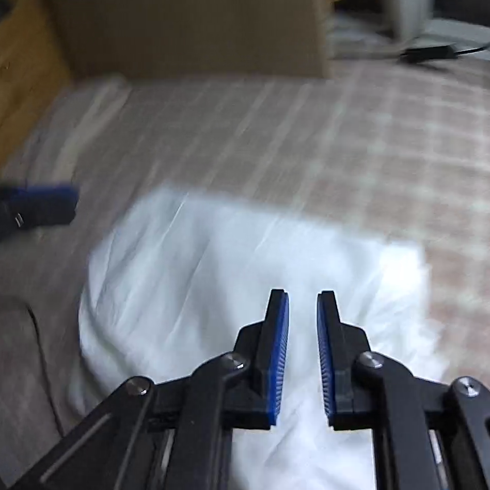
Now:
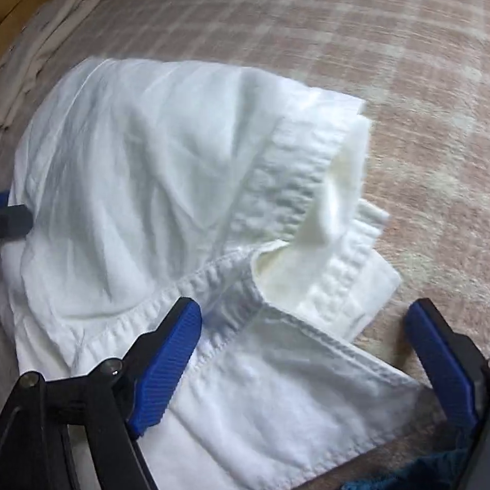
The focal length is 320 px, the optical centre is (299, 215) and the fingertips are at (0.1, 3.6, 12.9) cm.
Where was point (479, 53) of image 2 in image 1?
[484, 185]
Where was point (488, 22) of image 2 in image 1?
[489, 150]
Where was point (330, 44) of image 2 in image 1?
[374, 188]
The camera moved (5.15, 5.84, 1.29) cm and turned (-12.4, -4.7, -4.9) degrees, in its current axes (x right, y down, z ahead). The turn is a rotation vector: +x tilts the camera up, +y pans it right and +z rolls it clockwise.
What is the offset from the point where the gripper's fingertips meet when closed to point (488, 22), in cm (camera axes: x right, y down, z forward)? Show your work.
In image 1: (489, 150)
Lens distortion: too large to triangulate
Depth by eye ≈ 18.4 cm
Right of the camera ≈ 14.8 cm
Down from the camera ≈ -15.1 cm
Offset = (right, down, depth) - fingertips = (14.8, -15.1, 18.4) - (0.1, 3.6, 12.9) = (14.7, -18.7, 5.5) cm
If I closed now, would that point be between the fingertips? no
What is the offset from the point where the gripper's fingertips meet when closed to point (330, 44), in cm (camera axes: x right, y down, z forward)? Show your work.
In image 1: (374, 188)
Lens distortion: too large to triangulate
Depth by eye ≈ 20.5 cm
Right of the camera ≈ 2.2 cm
Down from the camera ≈ -12.3 cm
Offset = (right, down, depth) - fingertips = (2.2, -12.3, 20.5) - (0.1, 3.6, 12.9) = (2.1, -15.9, 7.6) cm
If I closed now, would that point be between the fingertips? no
